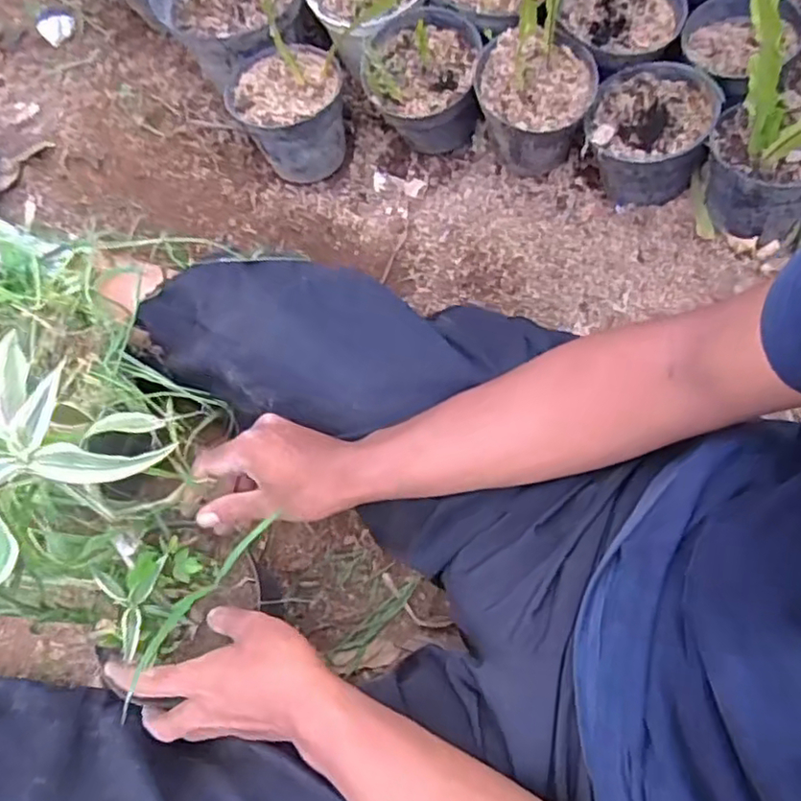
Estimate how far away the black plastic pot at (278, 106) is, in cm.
75.1
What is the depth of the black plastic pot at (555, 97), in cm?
71.3
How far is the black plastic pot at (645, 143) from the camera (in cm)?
70.2
